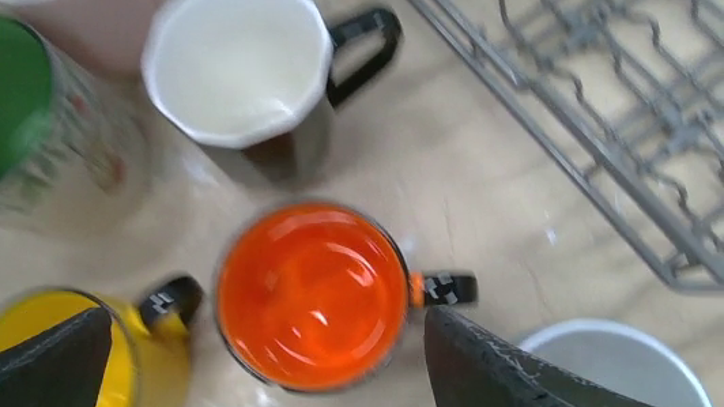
[request] If a scanner swept across the photo starting from its left edge, which would it reach first, the orange mug at <317, 290> or the yellow mug at <144, 385>?
[reply] The yellow mug.
[request] A tool is carried from the yellow mug at <144, 385> straight over to the orange mug at <317, 290>. Does it head right or left in the picture?
[reply] Right.
[request] Left or right: which direction should I push the rack at <580, 7> to close its gap with the photo's centre line?
[reply] Left.
